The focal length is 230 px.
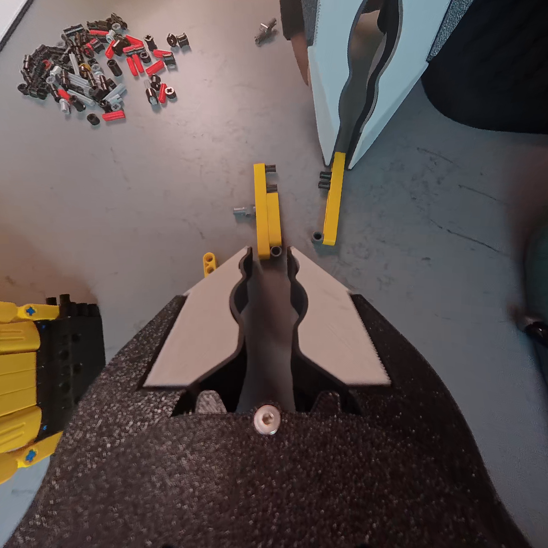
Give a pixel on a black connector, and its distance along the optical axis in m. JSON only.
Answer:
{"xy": [265, 31], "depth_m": 0.193}

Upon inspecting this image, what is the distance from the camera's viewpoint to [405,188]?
167 mm

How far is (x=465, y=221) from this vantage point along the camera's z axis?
161mm

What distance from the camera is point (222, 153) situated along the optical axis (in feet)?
0.57

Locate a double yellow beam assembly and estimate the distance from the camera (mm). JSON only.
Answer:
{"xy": [265, 213], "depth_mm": 154}

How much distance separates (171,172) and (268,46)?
141mm

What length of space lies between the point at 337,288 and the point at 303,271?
0.02m

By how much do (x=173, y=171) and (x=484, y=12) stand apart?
265 millimetres

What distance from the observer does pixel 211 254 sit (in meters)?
0.15

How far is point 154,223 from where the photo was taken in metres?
0.16

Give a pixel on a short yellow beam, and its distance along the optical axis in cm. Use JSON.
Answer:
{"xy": [209, 261], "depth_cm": 15.6}

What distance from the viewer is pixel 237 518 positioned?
39mm

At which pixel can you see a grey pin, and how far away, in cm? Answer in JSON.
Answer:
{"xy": [243, 211], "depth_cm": 16.0}

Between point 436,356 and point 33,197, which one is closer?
point 436,356

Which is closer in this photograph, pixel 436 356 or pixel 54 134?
pixel 436 356

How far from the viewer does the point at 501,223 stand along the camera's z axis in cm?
16.1

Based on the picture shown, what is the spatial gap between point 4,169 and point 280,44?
0.24 metres

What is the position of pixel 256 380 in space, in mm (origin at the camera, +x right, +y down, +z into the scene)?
(-11, 65, 141)

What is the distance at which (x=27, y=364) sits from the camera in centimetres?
10.7

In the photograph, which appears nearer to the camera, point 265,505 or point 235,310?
point 265,505

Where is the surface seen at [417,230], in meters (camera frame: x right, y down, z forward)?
(0.100, -0.030, 0.160)
